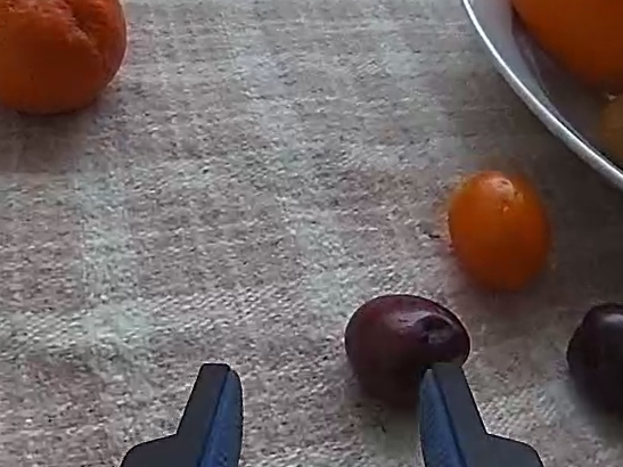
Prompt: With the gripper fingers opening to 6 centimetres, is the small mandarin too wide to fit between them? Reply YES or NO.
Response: NO

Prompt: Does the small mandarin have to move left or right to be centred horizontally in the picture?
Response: left

